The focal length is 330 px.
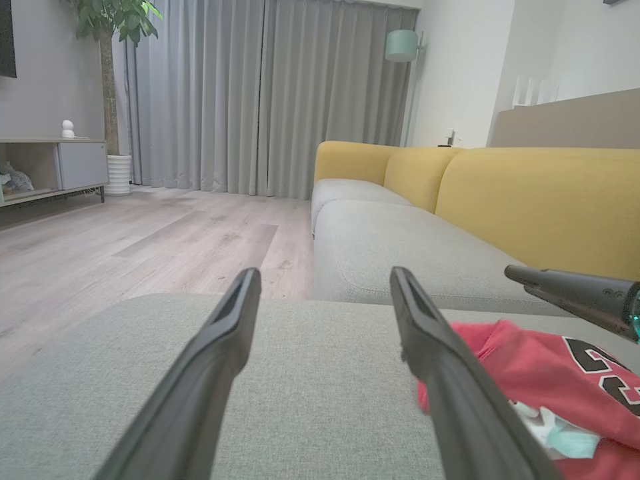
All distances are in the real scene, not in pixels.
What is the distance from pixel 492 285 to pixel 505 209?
0.504 m

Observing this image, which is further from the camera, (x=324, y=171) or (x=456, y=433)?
(x=324, y=171)

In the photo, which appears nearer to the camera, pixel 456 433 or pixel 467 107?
pixel 456 433

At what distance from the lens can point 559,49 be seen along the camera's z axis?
166.9 cm

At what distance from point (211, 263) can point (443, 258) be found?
3.819 ft

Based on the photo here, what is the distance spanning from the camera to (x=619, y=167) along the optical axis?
716mm

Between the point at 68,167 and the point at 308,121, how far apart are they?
222.5 cm

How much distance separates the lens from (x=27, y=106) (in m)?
2.182

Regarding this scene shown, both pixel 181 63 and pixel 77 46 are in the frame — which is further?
pixel 181 63

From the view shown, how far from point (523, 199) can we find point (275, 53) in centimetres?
315.4

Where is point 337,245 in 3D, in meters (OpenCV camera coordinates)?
(0.047, 0.016, 0.912)

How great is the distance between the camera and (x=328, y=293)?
2.453 feet

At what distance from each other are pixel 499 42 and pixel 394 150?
1.155 meters

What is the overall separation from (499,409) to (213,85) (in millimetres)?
3895

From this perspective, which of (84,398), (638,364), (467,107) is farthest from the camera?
(467,107)

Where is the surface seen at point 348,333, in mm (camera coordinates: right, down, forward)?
(35, 115, 397)

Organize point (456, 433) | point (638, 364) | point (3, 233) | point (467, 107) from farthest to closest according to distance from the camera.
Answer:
point (467, 107) > point (3, 233) > point (638, 364) > point (456, 433)

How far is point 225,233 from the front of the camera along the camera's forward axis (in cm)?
212.9

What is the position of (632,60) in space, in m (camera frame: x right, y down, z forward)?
(1.260, -0.729, 1.259)

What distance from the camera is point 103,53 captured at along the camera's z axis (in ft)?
8.904

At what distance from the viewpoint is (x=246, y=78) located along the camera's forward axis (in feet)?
11.212

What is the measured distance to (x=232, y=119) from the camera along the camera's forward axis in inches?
138.25

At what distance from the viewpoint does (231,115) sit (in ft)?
11.486
